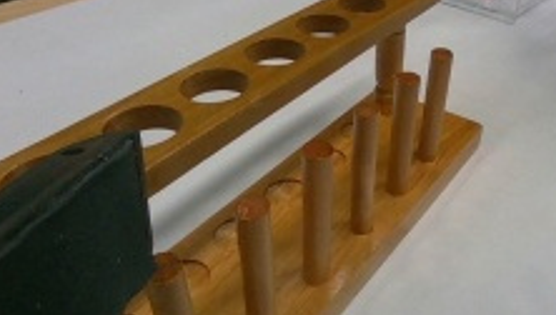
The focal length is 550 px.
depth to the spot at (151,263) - 10 centimetres.
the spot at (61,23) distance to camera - 45 centimetres.
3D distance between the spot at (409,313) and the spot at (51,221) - 17 centimetres.
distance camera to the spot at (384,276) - 22 centimetres.
